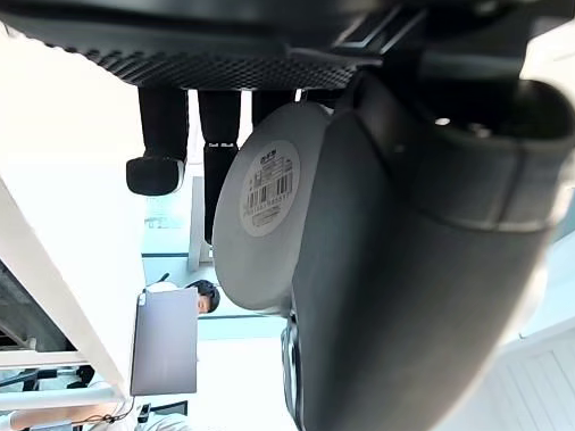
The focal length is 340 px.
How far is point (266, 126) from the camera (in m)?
0.111
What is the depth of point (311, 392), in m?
0.067
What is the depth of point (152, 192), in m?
0.133
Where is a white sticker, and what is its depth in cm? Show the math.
Pixel: (273, 176)
Edge pixels: (252, 234), (287, 142)
Span in pixels = √((287 - 252)² + (234 - 142)²) = 98 px
Physical span ≈ 2.9 cm
Depth = focal length × physical span / span in pixels = 340 × 2.9 / 98 = 10.1 cm
